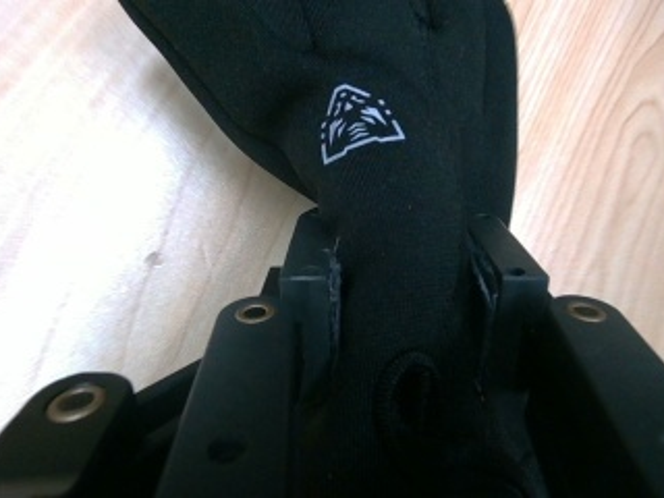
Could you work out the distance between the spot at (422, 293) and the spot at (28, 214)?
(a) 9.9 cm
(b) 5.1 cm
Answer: a
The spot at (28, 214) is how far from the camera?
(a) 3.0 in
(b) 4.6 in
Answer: b
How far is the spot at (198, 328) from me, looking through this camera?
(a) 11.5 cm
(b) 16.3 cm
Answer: a
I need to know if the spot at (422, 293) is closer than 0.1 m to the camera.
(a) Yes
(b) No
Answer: a
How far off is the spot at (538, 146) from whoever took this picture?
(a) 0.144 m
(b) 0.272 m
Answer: a
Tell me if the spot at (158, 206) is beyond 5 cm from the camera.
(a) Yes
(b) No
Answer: a
